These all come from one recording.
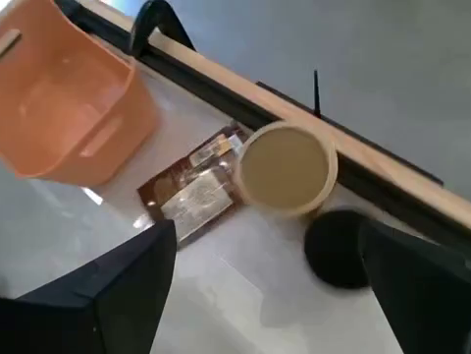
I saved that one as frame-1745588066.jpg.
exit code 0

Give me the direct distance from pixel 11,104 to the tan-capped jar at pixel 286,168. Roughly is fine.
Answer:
roughly 37 centimeters
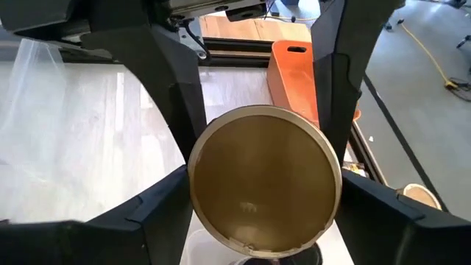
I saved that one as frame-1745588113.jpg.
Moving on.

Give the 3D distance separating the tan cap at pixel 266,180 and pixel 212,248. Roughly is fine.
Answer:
roughly 29 centimeters
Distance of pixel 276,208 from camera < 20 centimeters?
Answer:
yes
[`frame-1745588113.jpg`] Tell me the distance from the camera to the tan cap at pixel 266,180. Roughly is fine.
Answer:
roughly 9 centimeters
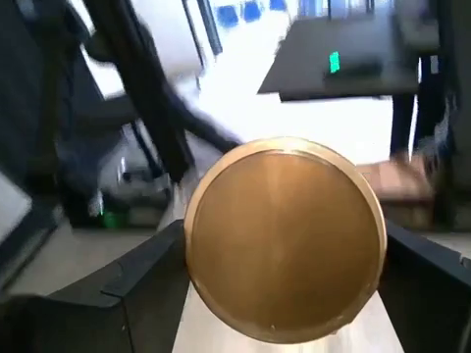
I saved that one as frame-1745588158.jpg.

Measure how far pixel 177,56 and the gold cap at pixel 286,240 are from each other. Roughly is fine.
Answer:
roughly 303 centimeters
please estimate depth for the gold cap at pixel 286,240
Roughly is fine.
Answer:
roughly 9 centimeters
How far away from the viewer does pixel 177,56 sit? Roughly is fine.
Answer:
roughly 287 centimeters
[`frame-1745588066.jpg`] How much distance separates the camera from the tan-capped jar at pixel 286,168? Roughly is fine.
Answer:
roughly 19 centimeters
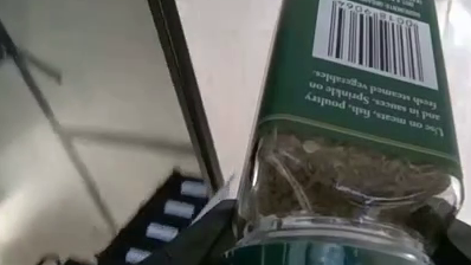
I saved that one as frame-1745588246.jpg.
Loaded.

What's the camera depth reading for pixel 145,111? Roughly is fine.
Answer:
roughly 152 centimeters
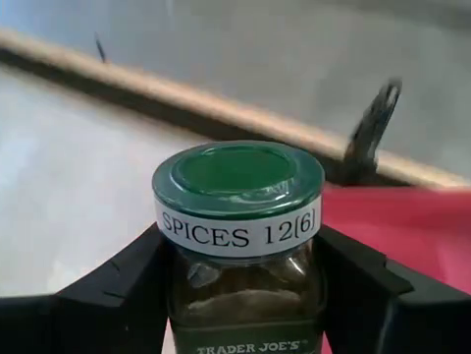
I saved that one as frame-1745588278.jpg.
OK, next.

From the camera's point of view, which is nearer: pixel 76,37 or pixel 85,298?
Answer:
pixel 85,298
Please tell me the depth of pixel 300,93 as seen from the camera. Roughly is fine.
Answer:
roughly 120 centimeters
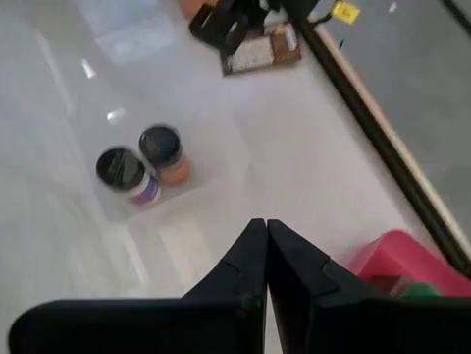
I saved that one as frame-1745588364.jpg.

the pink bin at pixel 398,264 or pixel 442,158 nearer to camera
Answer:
the pink bin at pixel 398,264
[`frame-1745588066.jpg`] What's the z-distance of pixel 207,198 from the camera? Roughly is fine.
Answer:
roughly 30 centimeters
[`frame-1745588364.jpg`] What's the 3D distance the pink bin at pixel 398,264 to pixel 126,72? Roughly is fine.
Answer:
roughly 47 centimeters
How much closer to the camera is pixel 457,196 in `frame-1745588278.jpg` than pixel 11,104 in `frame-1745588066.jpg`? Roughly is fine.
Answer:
18 centimeters
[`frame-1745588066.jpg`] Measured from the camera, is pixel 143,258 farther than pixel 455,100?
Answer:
no
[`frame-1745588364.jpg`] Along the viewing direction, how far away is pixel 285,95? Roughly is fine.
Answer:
roughly 48 centimeters
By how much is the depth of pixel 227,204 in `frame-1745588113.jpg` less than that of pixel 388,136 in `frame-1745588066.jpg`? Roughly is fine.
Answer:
107 centimeters
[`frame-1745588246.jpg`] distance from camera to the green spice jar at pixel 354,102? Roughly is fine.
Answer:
roughly 8 centimeters
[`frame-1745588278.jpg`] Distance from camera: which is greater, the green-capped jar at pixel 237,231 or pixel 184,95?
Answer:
pixel 184,95
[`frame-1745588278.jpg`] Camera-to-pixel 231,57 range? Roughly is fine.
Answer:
roughly 128 centimeters
